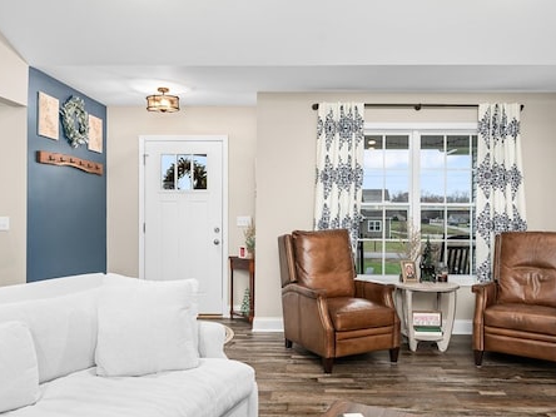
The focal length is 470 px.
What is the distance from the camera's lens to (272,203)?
4.70 m

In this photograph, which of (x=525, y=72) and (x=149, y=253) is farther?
(x=149, y=253)

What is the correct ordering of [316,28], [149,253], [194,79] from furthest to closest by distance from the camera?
[149,253]
[194,79]
[316,28]

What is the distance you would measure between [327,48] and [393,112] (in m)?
1.29

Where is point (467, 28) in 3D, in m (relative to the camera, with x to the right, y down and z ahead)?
(1.44, -1.37, 3.44)

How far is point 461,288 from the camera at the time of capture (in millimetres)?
4591

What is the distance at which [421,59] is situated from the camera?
144 inches

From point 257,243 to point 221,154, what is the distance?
1.32 meters

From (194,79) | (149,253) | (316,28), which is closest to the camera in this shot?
(316,28)

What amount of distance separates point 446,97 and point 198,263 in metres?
3.27

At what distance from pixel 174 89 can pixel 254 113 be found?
3.57 feet

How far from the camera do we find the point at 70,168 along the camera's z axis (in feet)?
15.5

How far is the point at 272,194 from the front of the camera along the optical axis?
185 inches

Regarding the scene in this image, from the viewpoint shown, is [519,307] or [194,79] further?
[194,79]

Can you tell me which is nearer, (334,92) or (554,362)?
(554,362)

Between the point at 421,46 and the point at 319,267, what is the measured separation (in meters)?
2.02

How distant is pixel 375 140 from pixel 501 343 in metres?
2.23

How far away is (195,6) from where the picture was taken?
3419 mm

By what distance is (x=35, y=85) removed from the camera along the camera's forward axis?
4.12 meters

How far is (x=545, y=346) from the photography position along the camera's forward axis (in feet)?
11.1

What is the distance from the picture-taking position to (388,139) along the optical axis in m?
4.70

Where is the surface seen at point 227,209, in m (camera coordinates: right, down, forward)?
(-0.58, 0.01, 5.45)

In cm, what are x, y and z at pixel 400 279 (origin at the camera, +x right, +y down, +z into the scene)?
(119, 69, 447)
